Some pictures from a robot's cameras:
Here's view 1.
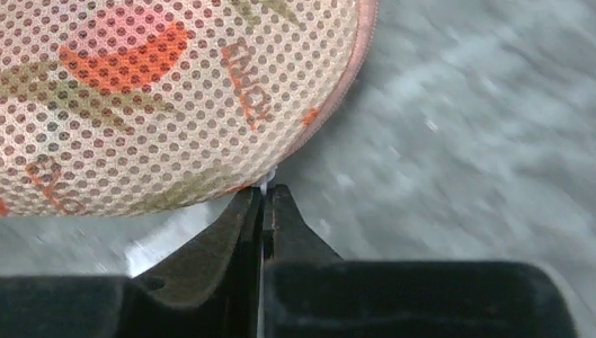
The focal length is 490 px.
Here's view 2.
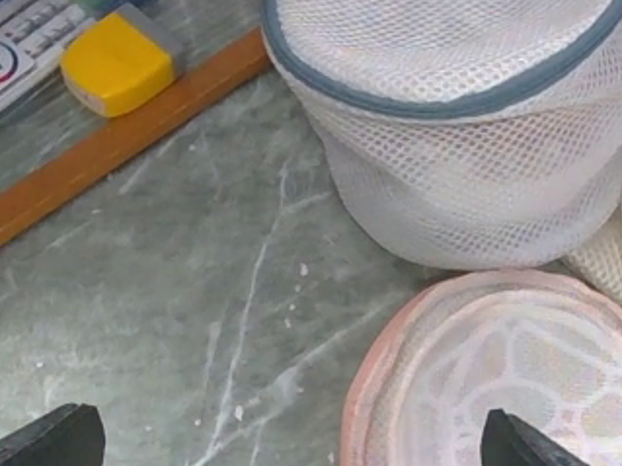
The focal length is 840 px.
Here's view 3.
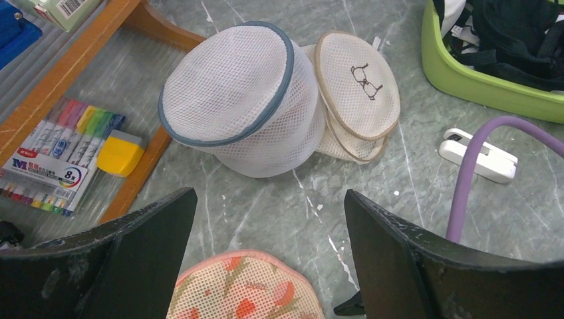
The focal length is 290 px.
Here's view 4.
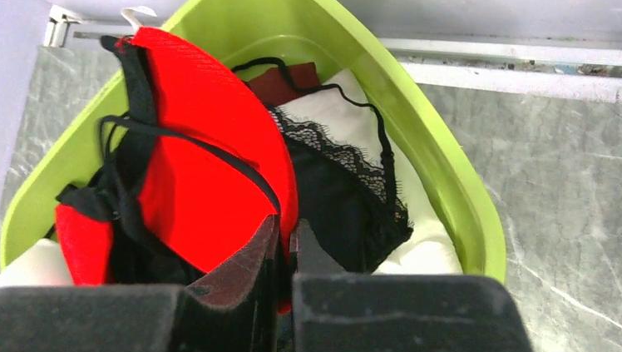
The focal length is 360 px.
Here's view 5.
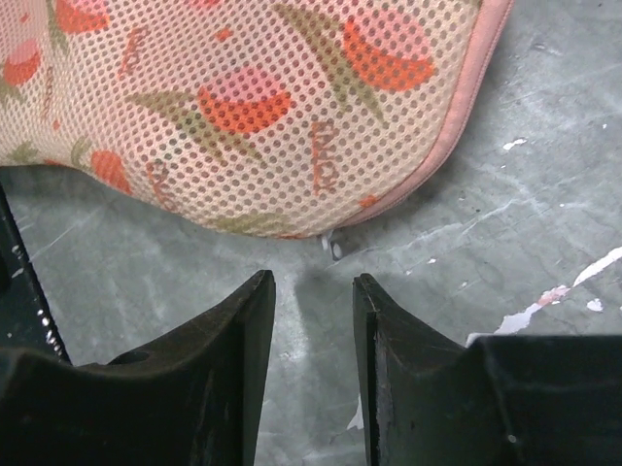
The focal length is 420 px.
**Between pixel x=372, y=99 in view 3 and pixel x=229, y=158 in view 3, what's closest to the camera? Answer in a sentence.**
Pixel x=229, y=158 in view 3 is the nearer one.

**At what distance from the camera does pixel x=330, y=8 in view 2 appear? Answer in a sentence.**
That's 392 mm.

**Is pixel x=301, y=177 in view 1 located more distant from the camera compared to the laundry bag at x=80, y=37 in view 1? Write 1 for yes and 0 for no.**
1

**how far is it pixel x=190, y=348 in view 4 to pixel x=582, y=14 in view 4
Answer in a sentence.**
I'd say 295 mm.

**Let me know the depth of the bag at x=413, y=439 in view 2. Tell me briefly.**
Somewhere near 380 mm.

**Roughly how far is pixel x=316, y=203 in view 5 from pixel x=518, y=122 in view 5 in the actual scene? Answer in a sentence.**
They're about 78 mm apart.

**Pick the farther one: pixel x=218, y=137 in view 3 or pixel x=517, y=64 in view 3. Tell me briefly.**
Looks like pixel x=517, y=64 in view 3.

